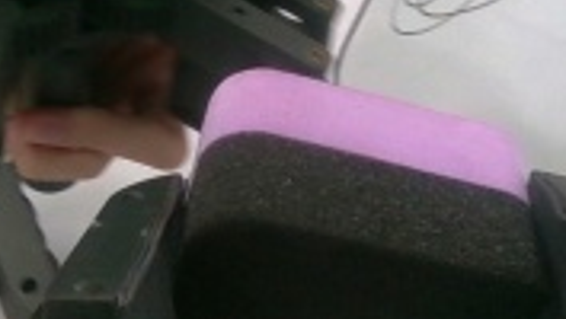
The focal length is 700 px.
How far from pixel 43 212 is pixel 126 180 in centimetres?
4.6

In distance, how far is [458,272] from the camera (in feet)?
0.280

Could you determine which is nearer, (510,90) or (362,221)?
(362,221)

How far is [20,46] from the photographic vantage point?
173 mm

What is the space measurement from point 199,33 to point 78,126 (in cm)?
5.2

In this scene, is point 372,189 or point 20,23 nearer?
point 372,189

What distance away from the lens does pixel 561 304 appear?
0.086m

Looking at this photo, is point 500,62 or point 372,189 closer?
point 372,189

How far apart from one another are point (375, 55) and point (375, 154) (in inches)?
9.67

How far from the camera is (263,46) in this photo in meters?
0.192

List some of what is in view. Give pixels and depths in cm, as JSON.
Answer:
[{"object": "felt block", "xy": [353, 285], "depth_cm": 8.7}]

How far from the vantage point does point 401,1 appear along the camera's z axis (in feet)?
1.066

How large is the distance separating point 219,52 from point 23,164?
2.94 inches

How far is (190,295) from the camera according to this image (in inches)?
3.49

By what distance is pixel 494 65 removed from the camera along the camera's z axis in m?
0.260

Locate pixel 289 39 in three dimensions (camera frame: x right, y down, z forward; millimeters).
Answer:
(2, -34, 197)

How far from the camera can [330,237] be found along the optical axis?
0.083 meters

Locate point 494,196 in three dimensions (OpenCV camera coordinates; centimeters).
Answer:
(2.8, 0.5, 9.2)
